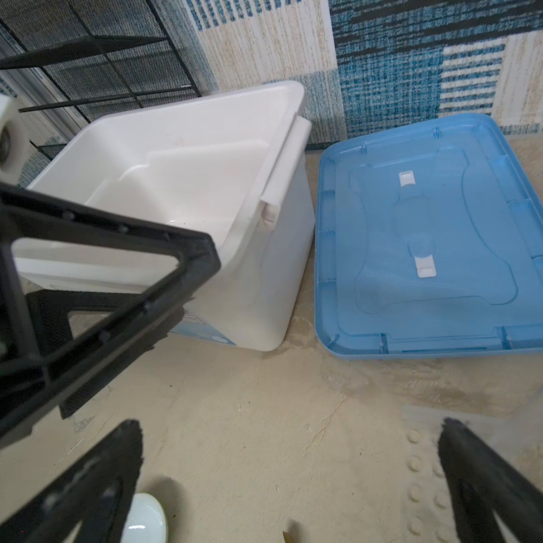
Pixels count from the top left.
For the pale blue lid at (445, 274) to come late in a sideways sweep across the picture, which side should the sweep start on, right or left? left
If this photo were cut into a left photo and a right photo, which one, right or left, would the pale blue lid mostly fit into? right
